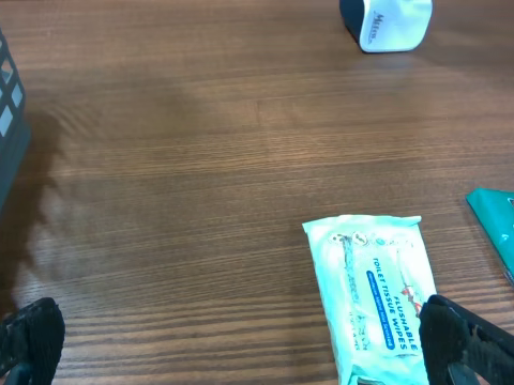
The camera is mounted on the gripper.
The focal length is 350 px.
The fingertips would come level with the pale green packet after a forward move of 9.6 cm.
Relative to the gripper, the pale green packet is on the right.
